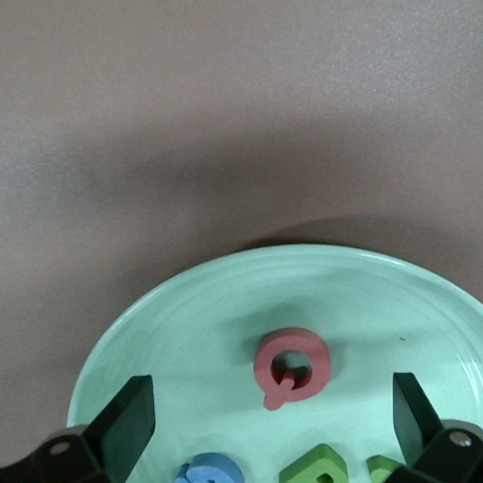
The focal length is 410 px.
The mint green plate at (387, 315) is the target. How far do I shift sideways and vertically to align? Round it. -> right by 5 cm, up by 2 cm
